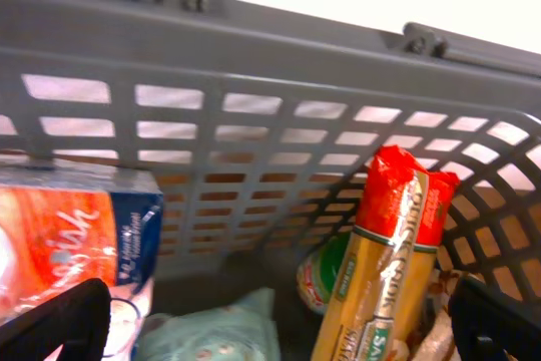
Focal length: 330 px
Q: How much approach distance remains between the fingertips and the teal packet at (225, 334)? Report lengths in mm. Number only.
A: 100
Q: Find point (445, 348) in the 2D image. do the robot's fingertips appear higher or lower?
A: higher
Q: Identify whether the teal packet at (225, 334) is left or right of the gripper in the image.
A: left
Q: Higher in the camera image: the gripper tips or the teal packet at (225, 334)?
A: the gripper tips
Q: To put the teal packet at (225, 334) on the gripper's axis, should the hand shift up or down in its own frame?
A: down
